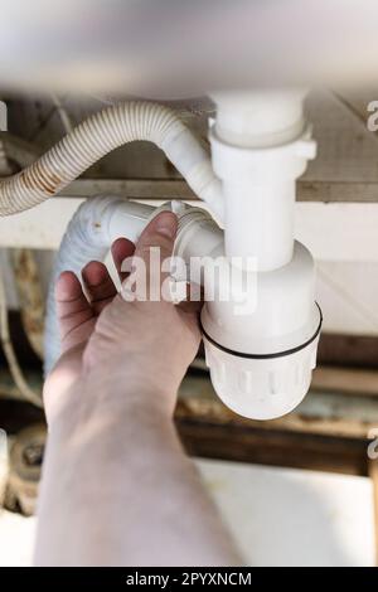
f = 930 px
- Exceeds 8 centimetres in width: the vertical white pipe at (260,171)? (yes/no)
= No
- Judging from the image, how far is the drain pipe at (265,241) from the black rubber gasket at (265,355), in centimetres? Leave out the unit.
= 8.1
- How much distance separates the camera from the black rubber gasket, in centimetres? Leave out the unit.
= 62.4
